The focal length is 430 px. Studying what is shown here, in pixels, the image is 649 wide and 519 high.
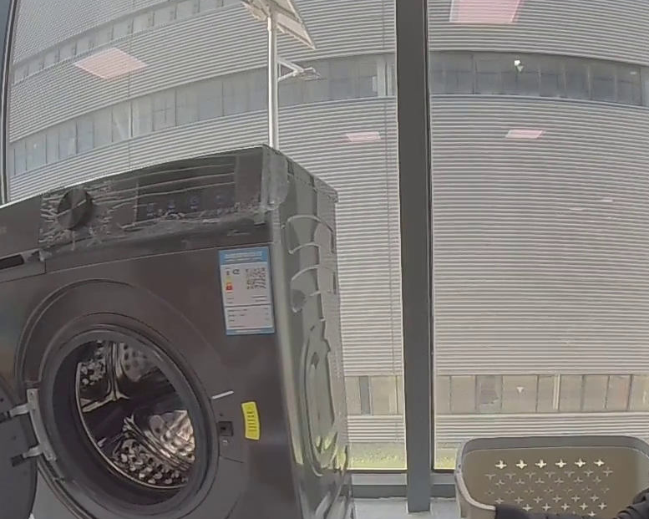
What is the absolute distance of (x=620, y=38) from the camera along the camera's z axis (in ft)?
3.268

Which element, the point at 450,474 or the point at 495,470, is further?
the point at 450,474

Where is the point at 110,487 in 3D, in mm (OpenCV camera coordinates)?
(-406, 379, 690)

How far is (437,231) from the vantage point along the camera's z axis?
1.143 meters

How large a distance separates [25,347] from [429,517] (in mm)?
1022

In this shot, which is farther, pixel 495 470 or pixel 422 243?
pixel 422 243

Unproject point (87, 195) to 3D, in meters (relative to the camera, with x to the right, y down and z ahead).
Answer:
(-0.344, -0.107, 0.630)

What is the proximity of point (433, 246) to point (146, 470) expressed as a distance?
864mm

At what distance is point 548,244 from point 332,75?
732mm

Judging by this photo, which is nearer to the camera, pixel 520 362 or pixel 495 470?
pixel 495 470

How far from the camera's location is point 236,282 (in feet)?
1.904

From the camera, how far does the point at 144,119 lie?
1.360 meters

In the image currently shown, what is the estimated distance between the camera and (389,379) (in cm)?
116.9

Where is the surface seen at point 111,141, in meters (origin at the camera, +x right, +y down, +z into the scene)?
(-0.675, -0.396, 1.392)

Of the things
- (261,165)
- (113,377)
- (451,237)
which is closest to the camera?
(261,165)

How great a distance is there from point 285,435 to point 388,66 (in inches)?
39.08

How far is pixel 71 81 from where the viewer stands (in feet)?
4.767

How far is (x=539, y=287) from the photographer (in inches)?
42.55

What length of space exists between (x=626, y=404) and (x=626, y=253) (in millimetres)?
448

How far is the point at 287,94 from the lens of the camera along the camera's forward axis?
1.240m

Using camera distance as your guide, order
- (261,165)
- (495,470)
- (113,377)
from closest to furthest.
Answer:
(261,165)
(495,470)
(113,377)

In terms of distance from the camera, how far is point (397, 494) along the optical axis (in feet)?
3.700

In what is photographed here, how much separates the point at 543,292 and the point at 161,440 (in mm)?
1021
